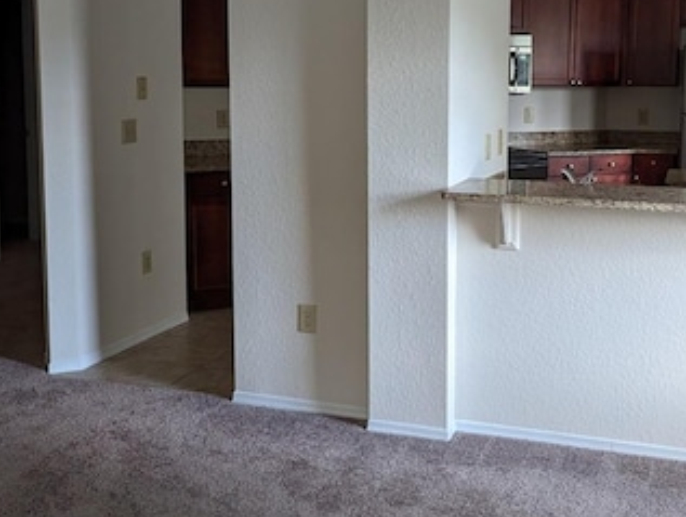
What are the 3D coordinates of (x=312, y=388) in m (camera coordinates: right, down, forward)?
(-0.12, 0.53, 4.06)

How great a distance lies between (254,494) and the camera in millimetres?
3304

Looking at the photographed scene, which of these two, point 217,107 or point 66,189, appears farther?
point 217,107

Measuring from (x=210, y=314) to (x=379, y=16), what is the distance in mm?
2586

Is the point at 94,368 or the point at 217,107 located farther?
the point at 217,107

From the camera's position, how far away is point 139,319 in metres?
5.11

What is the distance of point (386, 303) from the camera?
12.3 ft

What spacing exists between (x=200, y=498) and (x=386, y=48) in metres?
1.73

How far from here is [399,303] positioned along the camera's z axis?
374cm

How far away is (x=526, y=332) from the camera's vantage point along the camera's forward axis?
3.65 meters

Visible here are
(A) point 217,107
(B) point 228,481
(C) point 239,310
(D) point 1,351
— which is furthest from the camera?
(A) point 217,107

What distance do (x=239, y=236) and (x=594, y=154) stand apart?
334 cm

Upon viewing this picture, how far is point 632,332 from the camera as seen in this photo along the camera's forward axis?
11.4ft

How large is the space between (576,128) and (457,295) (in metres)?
3.83

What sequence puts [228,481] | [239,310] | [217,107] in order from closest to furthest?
[228,481] < [239,310] < [217,107]

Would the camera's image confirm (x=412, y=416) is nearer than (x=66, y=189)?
Yes

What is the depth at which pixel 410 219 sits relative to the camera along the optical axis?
366 cm

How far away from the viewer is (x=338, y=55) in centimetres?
375

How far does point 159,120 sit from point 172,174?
1.09ft

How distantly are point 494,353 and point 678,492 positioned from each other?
845 mm

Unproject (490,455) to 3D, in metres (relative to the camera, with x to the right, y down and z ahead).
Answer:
(0.55, 0.72, 3.58)

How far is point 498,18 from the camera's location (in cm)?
414

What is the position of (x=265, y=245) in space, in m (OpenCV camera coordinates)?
(-0.32, -0.06, 4.02)
